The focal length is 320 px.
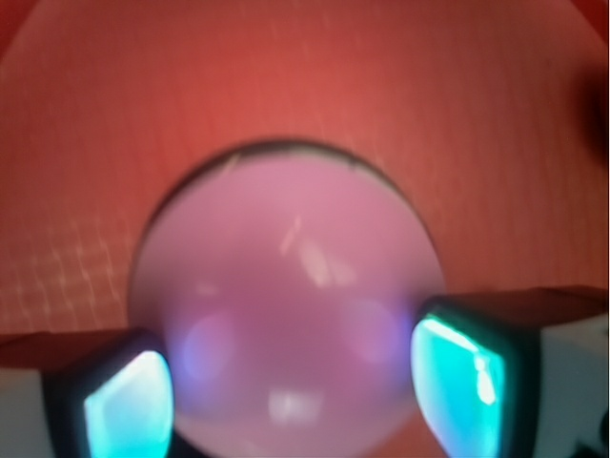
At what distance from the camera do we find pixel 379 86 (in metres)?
0.094

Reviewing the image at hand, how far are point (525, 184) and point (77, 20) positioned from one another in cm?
15.2

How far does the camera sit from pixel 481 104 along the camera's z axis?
0.095m

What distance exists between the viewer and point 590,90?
9.6 cm

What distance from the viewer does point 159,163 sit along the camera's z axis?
0.093 metres

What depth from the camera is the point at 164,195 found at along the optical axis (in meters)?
0.093

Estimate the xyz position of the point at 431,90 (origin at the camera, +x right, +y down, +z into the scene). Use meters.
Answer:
(0.044, -0.044, 0.094)

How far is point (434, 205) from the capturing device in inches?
3.79

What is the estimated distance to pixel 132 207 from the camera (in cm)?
9.3

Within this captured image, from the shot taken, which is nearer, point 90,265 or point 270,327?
point 270,327

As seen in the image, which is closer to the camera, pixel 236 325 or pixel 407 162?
pixel 236 325

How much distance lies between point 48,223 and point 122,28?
0.064 meters

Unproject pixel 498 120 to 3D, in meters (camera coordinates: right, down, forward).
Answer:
(0.066, -0.036, 0.096)

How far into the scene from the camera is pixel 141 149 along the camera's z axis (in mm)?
92

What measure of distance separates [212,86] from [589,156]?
12.8 centimetres

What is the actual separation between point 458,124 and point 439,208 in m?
0.027
